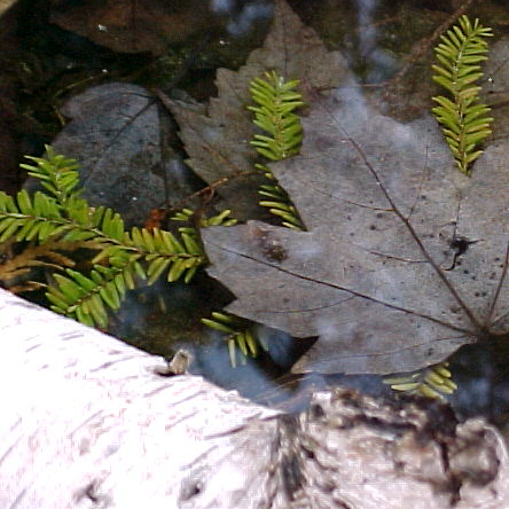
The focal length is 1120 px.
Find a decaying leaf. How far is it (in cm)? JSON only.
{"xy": [413, 240], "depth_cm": 28.4}
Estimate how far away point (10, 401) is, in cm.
23.0
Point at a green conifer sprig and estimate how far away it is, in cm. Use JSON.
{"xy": [271, 193], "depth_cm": 30.5}
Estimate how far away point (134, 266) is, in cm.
29.6
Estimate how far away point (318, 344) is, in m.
0.27
